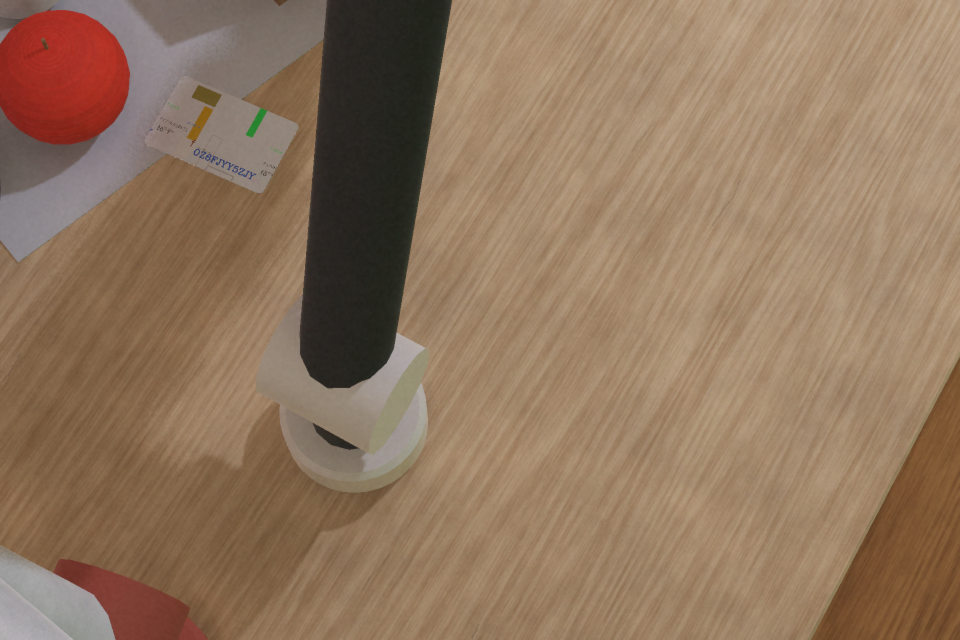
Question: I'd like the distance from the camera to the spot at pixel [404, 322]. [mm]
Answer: 1085

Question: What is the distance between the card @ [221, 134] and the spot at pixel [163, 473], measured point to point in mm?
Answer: 225

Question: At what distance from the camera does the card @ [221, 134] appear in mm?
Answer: 1126

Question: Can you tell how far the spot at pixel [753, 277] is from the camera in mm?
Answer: 1094

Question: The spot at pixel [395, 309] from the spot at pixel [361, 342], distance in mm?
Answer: 25

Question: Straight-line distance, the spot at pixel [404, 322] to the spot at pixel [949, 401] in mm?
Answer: 1065

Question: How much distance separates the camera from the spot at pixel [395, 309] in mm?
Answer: 888

